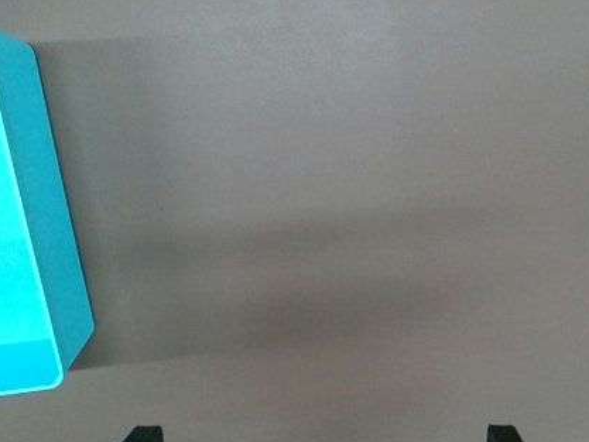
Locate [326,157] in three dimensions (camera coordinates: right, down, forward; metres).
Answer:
(0.034, -0.065, 0.562)

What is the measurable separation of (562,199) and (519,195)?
50 mm

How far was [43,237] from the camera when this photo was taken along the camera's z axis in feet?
1.622

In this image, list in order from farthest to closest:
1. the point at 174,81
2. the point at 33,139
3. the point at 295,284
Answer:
the point at 295,284
the point at 174,81
the point at 33,139

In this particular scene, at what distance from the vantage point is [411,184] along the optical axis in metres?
0.565

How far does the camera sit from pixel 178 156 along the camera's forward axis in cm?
56.7

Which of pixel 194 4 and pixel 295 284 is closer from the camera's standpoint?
pixel 194 4

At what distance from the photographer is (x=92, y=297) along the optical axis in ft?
1.975

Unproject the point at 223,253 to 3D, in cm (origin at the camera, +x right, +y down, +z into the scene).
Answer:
(-7.3, 3.4, 58.8)

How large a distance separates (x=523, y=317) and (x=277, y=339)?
0.278 meters

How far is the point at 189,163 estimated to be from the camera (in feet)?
1.864

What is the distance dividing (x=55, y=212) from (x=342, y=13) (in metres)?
0.331

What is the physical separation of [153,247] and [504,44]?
41.5 centimetres

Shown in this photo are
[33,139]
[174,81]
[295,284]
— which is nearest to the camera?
[33,139]

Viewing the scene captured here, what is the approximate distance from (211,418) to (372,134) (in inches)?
14.33

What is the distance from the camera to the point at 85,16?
54.1 centimetres

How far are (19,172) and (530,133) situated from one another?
476 mm

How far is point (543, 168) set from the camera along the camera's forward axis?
0.556 m

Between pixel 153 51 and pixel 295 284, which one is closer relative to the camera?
pixel 153 51

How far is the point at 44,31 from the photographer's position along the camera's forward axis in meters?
0.546

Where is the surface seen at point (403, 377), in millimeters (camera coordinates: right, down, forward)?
(124, 179, 613)

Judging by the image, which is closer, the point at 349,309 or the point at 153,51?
the point at 153,51

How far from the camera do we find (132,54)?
547 mm
